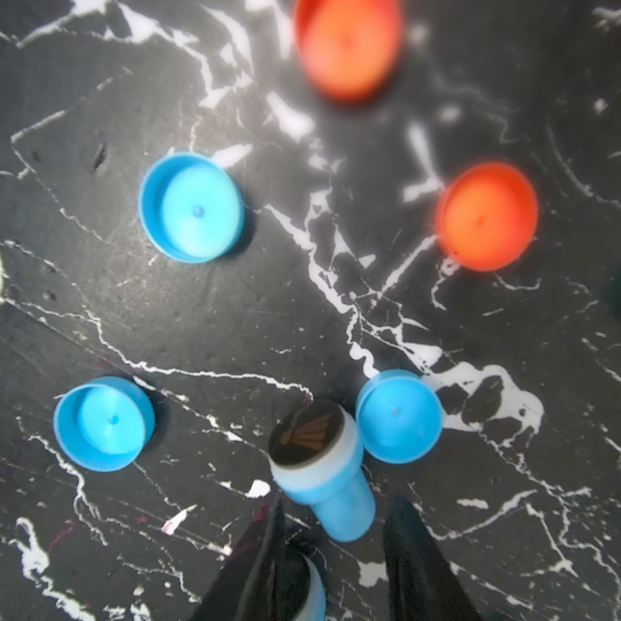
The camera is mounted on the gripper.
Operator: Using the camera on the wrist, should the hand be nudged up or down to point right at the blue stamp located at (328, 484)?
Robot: up
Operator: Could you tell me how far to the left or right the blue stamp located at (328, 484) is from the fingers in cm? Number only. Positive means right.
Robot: -0.3
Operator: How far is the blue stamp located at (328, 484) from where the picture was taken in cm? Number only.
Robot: 8.6
